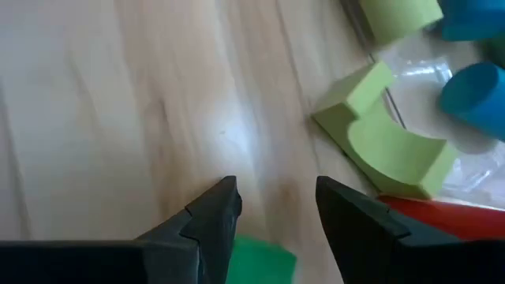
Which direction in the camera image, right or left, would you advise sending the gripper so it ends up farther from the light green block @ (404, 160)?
Left.

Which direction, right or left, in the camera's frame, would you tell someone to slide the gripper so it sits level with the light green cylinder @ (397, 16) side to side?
Right.

